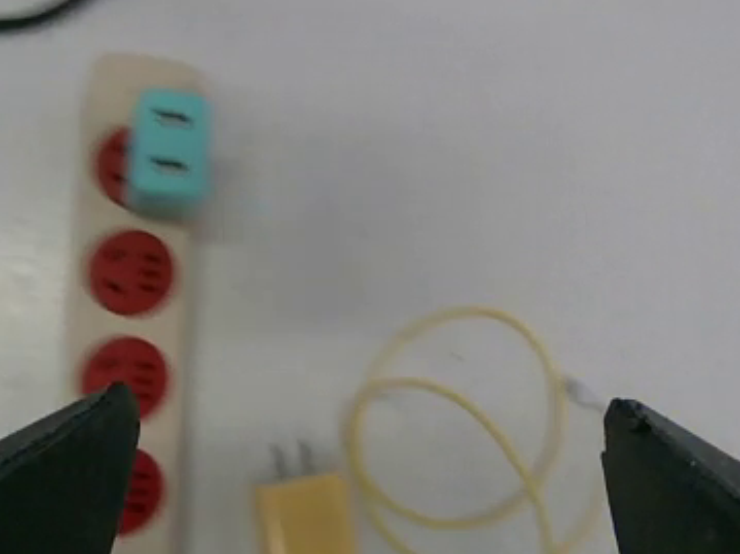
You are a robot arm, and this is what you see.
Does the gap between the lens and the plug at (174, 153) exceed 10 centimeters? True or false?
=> true
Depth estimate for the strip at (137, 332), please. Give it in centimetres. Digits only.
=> 34.1
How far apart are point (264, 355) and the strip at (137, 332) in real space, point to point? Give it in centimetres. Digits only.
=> 6.7
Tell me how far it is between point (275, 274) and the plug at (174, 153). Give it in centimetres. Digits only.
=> 9.0
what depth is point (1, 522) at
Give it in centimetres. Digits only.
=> 10.0
